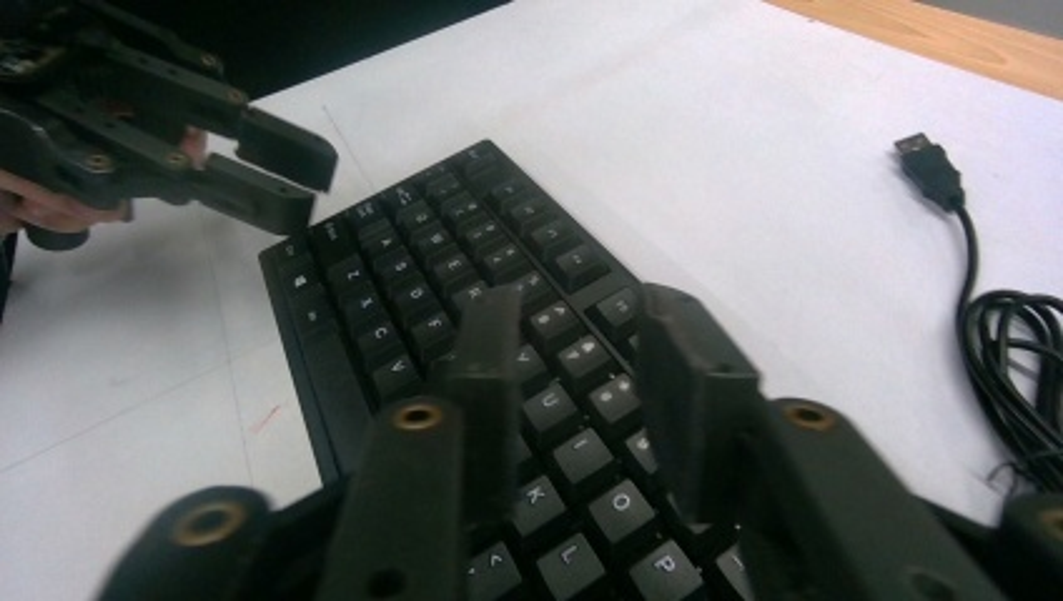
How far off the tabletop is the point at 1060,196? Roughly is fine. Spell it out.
Zero centimetres
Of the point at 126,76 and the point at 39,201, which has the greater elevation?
The point at 126,76
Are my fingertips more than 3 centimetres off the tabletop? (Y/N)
Y
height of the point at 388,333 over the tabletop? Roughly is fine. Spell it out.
Two centimetres
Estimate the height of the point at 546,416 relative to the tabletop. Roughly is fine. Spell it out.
Two centimetres
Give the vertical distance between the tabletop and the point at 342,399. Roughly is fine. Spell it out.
Two centimetres
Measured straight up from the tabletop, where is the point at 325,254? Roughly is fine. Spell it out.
Two centimetres
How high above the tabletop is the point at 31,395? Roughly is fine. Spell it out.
Zero centimetres
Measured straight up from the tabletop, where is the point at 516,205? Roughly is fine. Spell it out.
Two centimetres
